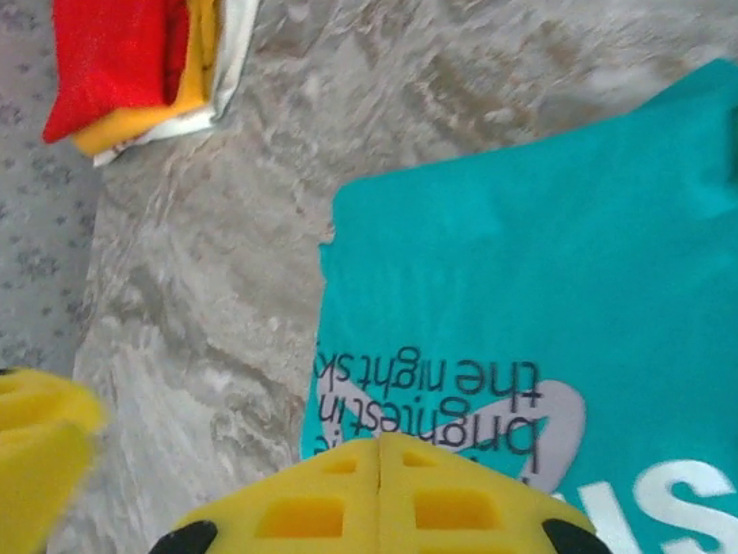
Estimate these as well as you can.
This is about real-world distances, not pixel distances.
<question>Let me check the distance from pixel (207, 363) to pixel (161, 295).</question>
<answer>102 millimetres</answer>
<question>What's nearer the camera in this picture, pixel (392, 122) or pixel (161, 295)?</question>
<answer>pixel (392, 122)</answer>
<question>camera to pixel (534, 275) distance pls</question>
<answer>204 millimetres</answer>
<question>Please report how much more distance separates the camera from pixel (474, 8) than from pixel (675, 378).</question>
<answer>117 millimetres</answer>
<question>Give an estimate of the distance between pixel (675, 378) and pixel (523, 534).</question>
<answer>135 millimetres</answer>
<question>Find the real distance, not the image one, between pixel (392, 122) and pixel (534, 275).</question>
<answer>156 millimetres</answer>
<question>In this picture, how far from the camera is pixel (207, 363)?</question>
<answer>429 millimetres</answer>
